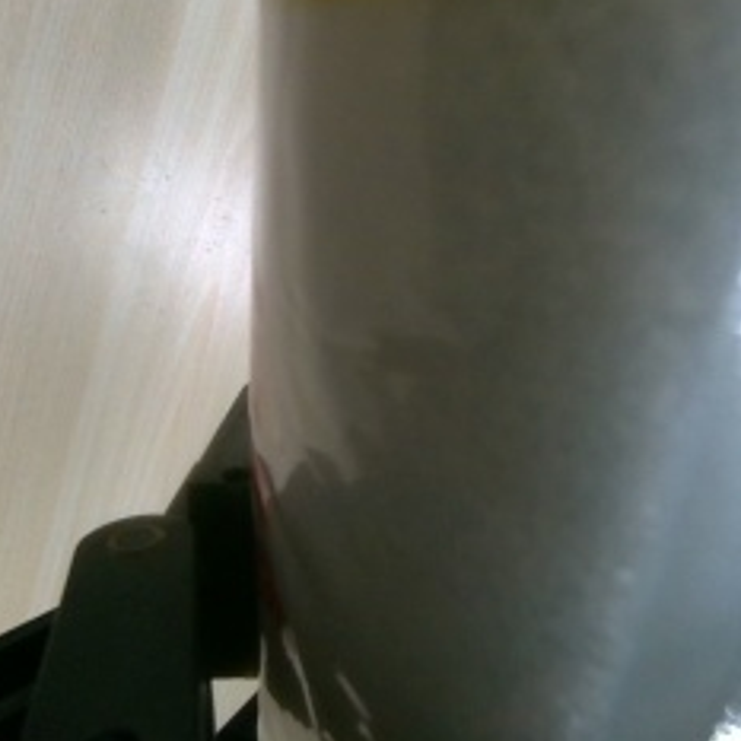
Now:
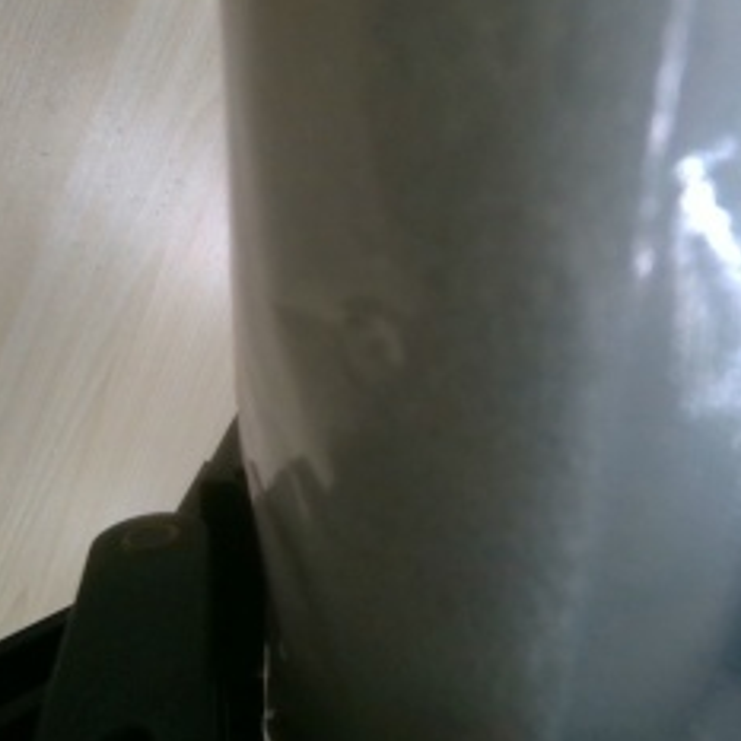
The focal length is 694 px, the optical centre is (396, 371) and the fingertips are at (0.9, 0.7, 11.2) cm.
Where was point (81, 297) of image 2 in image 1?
[147, 340]
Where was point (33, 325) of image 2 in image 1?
[109, 373]
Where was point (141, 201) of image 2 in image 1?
[193, 242]
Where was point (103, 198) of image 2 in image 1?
[159, 244]
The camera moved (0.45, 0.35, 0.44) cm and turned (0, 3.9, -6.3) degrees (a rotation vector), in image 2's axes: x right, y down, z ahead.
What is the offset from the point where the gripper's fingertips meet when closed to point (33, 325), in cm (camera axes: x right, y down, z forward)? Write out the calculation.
In image 1: (109, 373)
Lens distortion: small
Without the rotation = (109, 373) rotated by (0, -3.9, 6.3) degrees = (54, 338)
Disparity in x = 54 - 33 = 21 px
Pixels from centre = 54 - 396 = -342 px
Depth = (focal length * move right - pixels from centre * move ahead) / disparity = (694 * 0.45 - (-342) * 0.44) / 21 = (312.3 - (-150.48)) / 21 = 462.78 / 21 = 22.0 cm
Right of the camera = (x - centre x) * depth / focal length = (33 - 396) * 22.0 / 694 = -11.5 cm
Down from the camera = (y - centre y) * depth / focal length = (325 - 371) * 22.0 / 694 = -1.5 cm
Offset = (right, down, depth) - fingertips = (-11.5, -1.5, 22.0) - (0.9, 0.7, 11.2) = (-12.4, -2.2, 10.8) cm
Is that point where the fingertips would close? no
